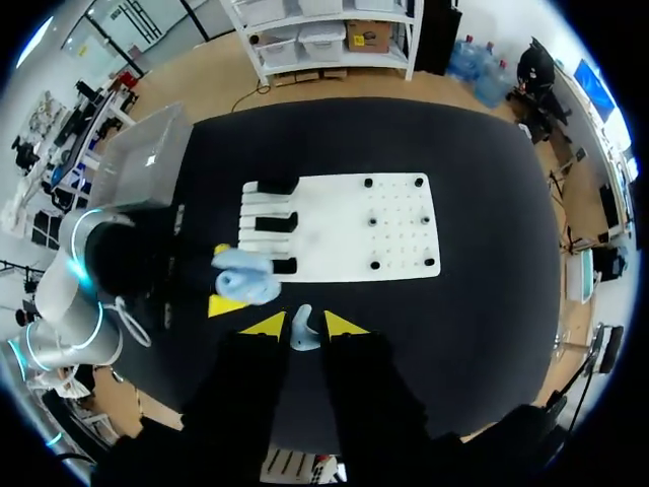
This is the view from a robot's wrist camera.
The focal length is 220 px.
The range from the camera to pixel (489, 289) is 25cm.
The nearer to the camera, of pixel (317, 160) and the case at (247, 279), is the case at (247, 279).
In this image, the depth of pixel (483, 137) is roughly 29cm.
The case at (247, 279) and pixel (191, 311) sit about 24cm from each other.
